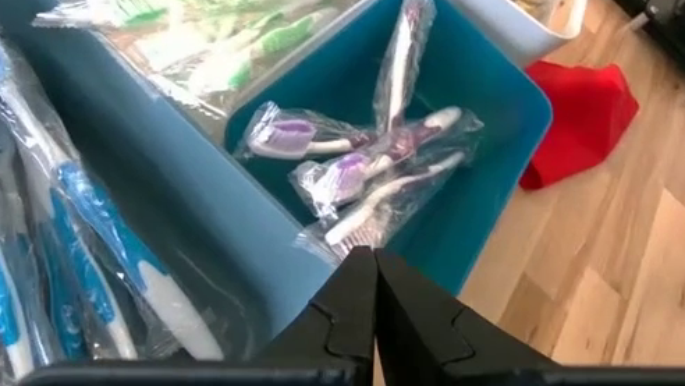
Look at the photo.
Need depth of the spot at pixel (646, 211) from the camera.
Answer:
approx. 0.400 meters
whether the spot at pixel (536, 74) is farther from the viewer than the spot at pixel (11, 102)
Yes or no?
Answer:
yes
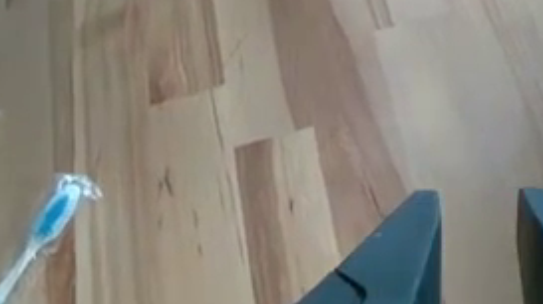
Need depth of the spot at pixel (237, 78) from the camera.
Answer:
approx. 0.374 meters
